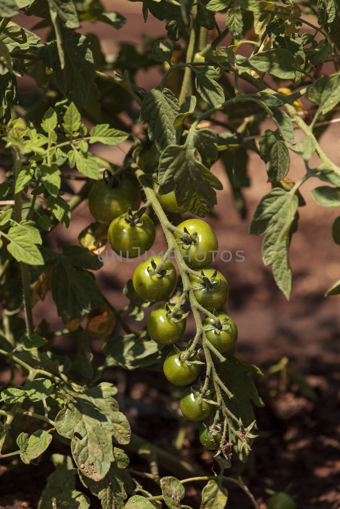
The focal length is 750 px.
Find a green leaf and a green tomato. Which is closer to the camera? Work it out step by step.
Green leaf: at (277, 233), depth ≈ 43.5 cm
Green tomato: at (113, 198), depth ≈ 54.6 cm
Compare the depths: 43.5 < 54.6
Answer: green leaf
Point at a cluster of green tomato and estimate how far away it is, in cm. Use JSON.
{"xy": [164, 282], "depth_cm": 49.0}
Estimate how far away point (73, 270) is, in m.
0.573
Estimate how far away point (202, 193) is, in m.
0.469
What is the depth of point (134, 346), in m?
0.567
